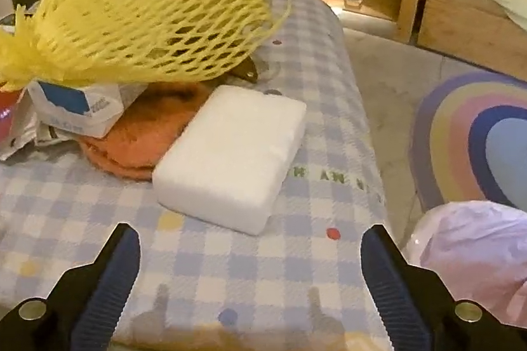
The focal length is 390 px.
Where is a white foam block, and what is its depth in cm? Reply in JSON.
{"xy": [232, 156], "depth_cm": 22.6}
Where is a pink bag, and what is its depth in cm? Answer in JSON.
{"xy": [505, 261], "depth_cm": 43.0}
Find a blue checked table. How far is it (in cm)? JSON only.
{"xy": [93, 210], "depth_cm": 22.8}
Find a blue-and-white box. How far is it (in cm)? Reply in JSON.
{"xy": [80, 102], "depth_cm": 22.3}
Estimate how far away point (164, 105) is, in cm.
28.0
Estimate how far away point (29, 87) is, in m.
0.236
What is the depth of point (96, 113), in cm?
22.8
